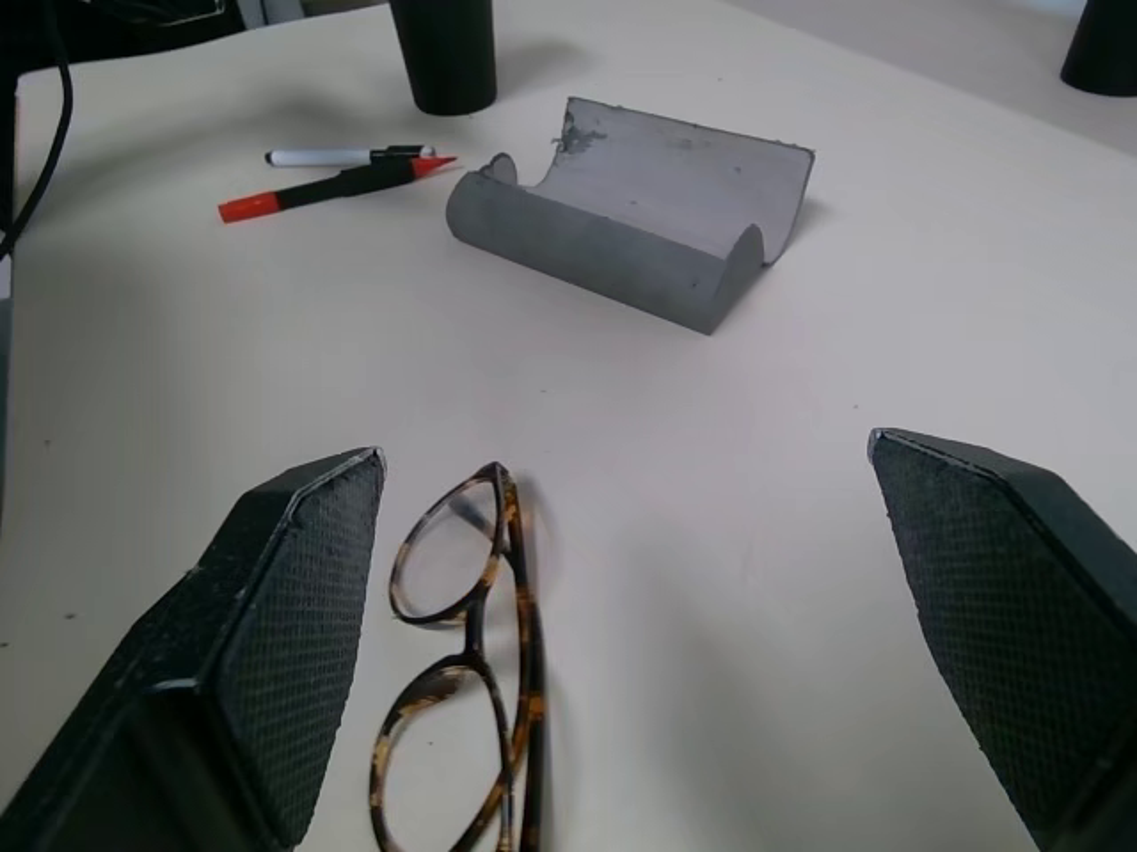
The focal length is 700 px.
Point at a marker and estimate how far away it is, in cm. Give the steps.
Position in the image: (400, 169)
Opposite edges: (220, 217), (454, 156)
Size in pixels = √((454 − 220)² + (217 − 156)²) = 242 px
True size ≈ 14.1 cm
Distance from the camera = focal length × true size ÷ size in pixels = 700 × 14.1 ÷ 242 = 40.8 cm
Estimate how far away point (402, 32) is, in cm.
46.7
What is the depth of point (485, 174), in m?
0.342
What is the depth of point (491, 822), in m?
0.167
